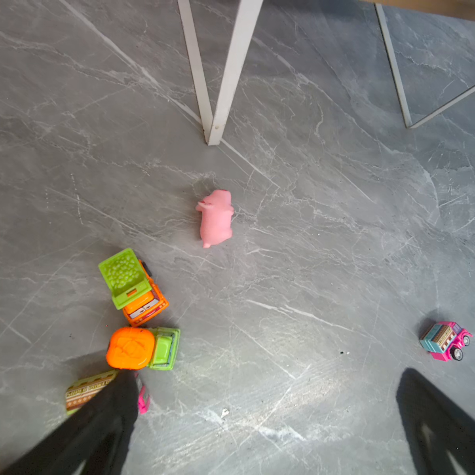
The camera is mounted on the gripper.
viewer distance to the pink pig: 22.7 centimetres.
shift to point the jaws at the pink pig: 4.2 centimetres left, 0.2 centimetres up.
